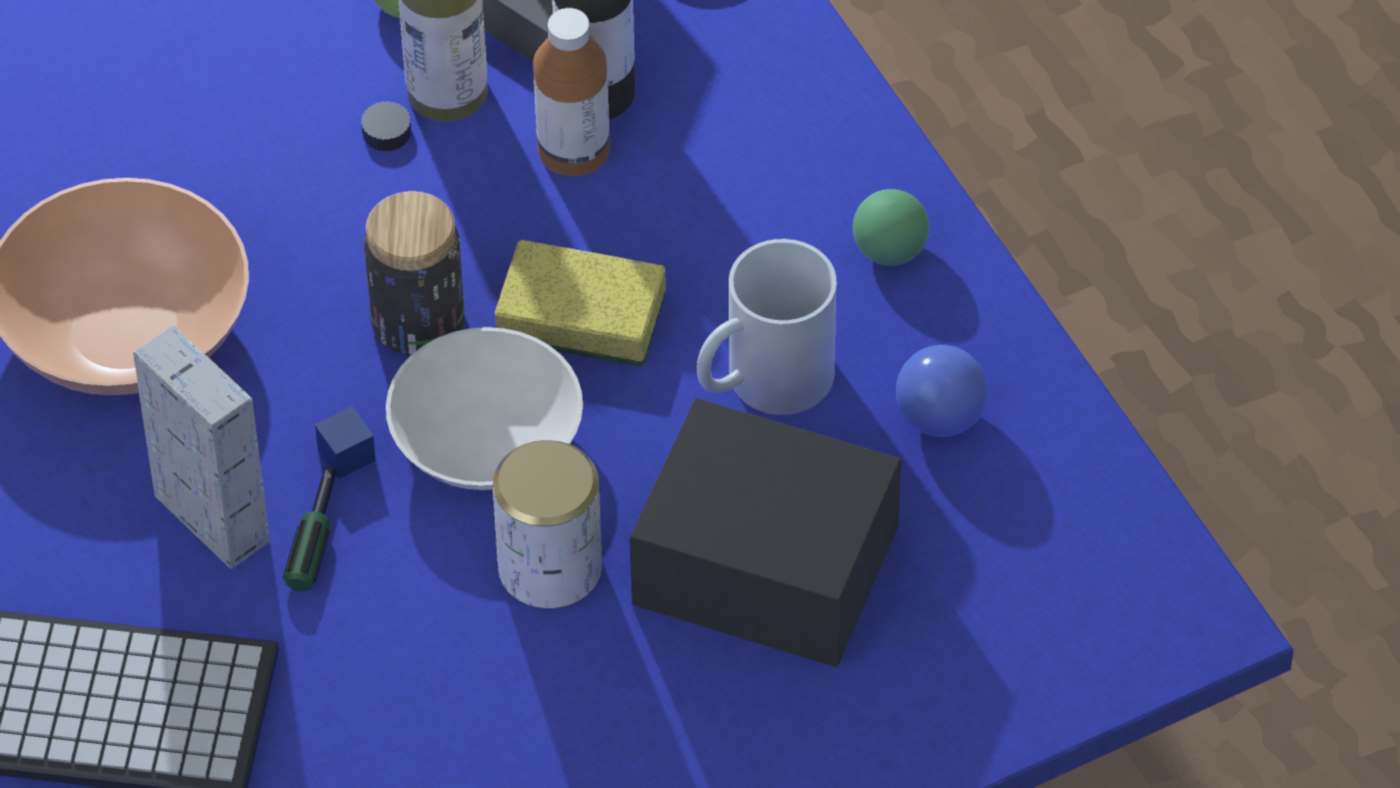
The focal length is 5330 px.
> What depth would a depth sensor at the camera report for the screwdriver seen at (310, 539)?
Options: 16.5m | 34.4m | 7.9m | 3.8m
3.8m
> Q: distance between the sponge seen at (583, 301) and the screwdriver seen at (310, 539)?
Options: 0.3m | 0.4m | 0.2m
0.3m
> Where along the depth axis is pixel (457, 30), counting from the camera?
Options: 4.0m | 16.6m | 8.1m
4.0m
> How far away does the box seen at (765, 532) sit from the point where this was shot?
Options: 3.7m | 2.5m
3.7m
